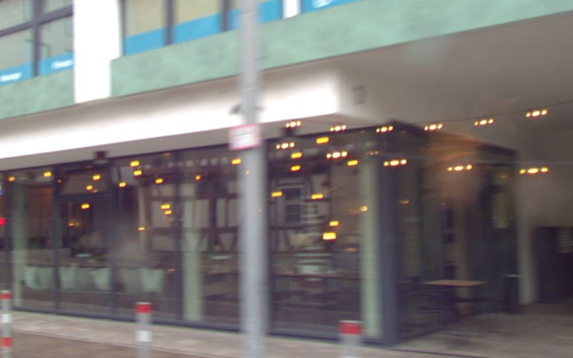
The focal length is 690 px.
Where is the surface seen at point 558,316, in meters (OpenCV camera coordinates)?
(4.05, 2.03, 10.90)

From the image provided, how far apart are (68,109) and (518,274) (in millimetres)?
7458

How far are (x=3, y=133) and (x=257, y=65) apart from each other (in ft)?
15.7

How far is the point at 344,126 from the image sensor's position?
8.83m

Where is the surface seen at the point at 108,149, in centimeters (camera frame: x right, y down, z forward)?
(-269, -43, 1013)

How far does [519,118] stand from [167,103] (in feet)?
21.6

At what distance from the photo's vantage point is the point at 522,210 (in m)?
14.5

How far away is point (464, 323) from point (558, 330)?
74.0 inches

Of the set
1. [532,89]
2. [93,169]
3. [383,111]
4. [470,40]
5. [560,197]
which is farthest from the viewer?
[560,197]

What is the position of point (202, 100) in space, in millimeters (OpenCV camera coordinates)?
(-1039, -937, 8390)

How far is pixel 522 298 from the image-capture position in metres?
13.4

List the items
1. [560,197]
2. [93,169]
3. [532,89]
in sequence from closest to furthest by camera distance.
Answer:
1. [532,89]
2. [93,169]
3. [560,197]

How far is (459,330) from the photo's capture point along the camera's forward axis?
962 cm

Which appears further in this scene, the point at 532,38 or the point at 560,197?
the point at 560,197

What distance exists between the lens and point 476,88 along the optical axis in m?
9.60

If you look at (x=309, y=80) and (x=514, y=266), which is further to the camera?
(x=514, y=266)

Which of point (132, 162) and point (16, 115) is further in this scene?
point (132, 162)

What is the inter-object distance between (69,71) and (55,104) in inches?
20.2

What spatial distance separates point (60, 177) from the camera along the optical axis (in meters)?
11.6

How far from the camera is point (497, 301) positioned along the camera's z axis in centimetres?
1148

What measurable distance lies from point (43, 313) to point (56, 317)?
0.62 metres

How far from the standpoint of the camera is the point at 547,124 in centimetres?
1338

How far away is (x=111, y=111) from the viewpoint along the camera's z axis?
915 cm
